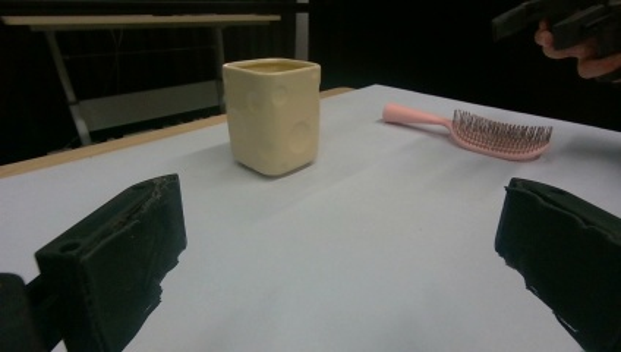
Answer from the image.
<question>i need the depth for the cup seen at <274, 119></question>
<answer>Around 0.305 m</answer>
<question>Tell me if the surface at <139, 40> is beyond 1 m from the camera. (Y/N)</question>
<answer>Y</answer>
<question>From where this photo was taken, how far away is the surface at <426, 222>?</question>
<answer>Around 0.277 m</answer>
<question>How far is the surface at <34, 50> from where the picture was taken?</question>
<answer>Around 1.357 m</answer>
<question>Estimate the true distance between the surface at <34, 50> and the cup seen at <274, 119>.</question>
<answer>Around 1.633 m</answer>
<question>What's the distance from my viewpoint to the surface at <125, 279>?</question>
<answer>Around 0.064 m</answer>
